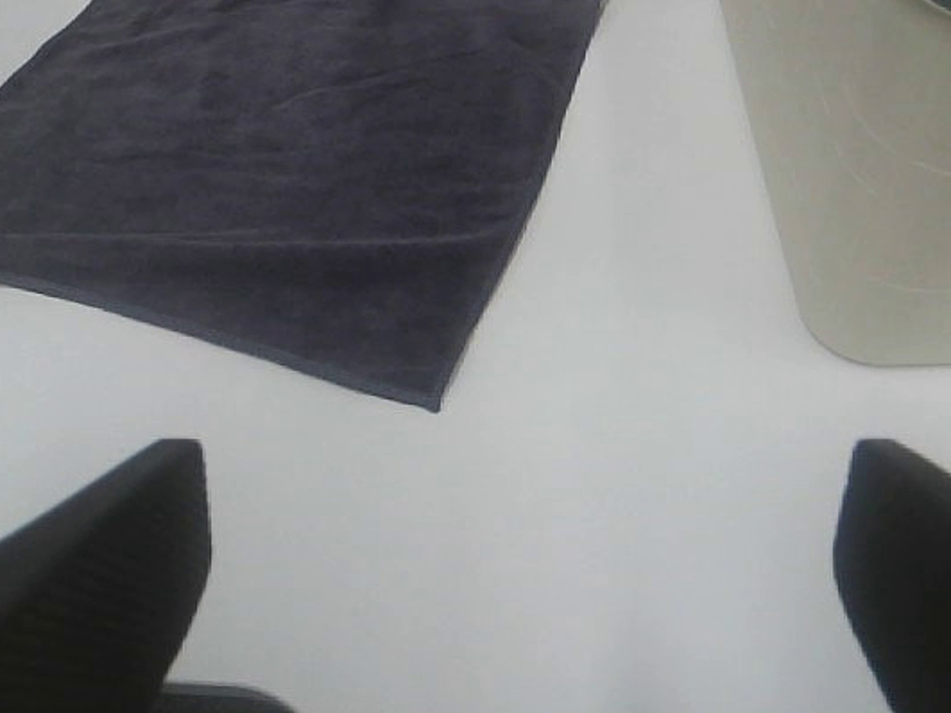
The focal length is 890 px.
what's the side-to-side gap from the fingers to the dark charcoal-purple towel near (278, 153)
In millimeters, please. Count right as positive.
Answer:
-129
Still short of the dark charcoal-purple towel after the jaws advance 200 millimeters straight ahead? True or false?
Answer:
True.
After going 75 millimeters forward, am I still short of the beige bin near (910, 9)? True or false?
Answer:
True.
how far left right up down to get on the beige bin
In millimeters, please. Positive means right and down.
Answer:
(119, -49)
